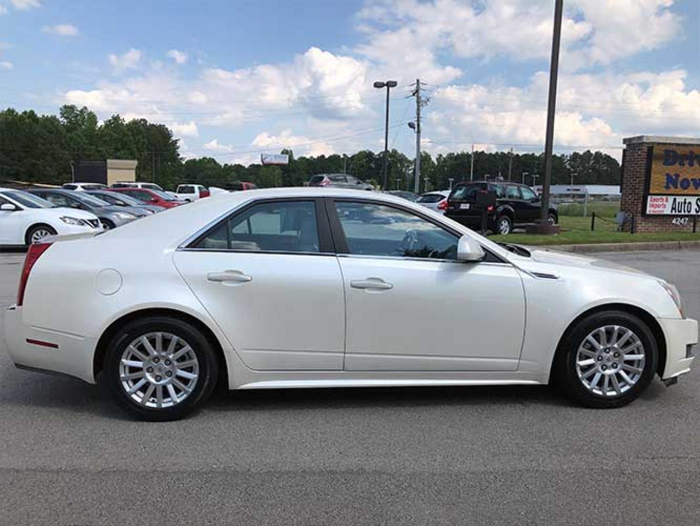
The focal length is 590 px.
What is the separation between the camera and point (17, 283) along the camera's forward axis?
9.50m

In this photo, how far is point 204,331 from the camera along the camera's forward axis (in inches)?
156

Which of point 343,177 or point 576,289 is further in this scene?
point 343,177

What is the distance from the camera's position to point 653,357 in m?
4.19

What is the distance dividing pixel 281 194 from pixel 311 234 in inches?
15.7

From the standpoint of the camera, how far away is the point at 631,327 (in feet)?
13.7

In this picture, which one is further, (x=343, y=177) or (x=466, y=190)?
(x=343, y=177)

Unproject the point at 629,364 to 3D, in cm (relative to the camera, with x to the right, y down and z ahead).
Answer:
(198, 71, 421)

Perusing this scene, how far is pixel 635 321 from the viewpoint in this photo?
164 inches

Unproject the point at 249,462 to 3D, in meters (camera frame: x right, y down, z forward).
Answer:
(-0.57, 1.14, 3.41)

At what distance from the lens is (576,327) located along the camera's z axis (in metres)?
4.12

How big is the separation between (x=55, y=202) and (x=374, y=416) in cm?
1553

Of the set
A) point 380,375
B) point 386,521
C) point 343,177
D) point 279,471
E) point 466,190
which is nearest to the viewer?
point 386,521

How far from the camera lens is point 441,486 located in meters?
3.15

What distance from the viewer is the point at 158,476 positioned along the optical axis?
3232 millimetres

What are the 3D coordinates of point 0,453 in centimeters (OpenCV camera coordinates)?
(-204, 111, 348)

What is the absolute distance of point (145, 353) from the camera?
3.94 metres

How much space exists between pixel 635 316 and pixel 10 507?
3996 mm

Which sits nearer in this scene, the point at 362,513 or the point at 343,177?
the point at 362,513

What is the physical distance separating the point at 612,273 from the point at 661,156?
15970 mm

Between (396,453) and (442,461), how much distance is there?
28cm

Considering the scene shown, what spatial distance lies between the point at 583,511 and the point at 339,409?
70.7 inches

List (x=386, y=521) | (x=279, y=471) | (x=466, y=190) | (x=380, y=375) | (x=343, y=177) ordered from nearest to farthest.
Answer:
(x=386, y=521) < (x=279, y=471) < (x=380, y=375) < (x=466, y=190) < (x=343, y=177)
